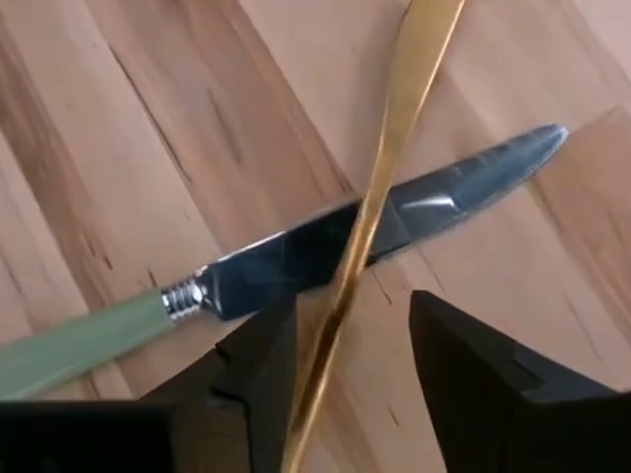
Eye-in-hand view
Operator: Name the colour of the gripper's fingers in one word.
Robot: Black
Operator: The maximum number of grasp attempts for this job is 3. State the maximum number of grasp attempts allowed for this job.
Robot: 3 attempts
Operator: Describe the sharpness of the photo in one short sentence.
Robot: The photo is slightly soft and blurry.
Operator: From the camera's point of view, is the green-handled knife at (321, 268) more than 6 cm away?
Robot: yes
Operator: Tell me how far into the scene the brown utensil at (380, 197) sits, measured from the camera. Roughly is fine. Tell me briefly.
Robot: 13 cm or so.
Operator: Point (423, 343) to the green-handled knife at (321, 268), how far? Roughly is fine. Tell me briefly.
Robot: Approximately 4 cm.
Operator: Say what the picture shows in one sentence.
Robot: A gold-coloured utensil lies across a knife with a green handle and a shiny metal blade on a wooden surface, with black gripper fingers at the bottom edge.
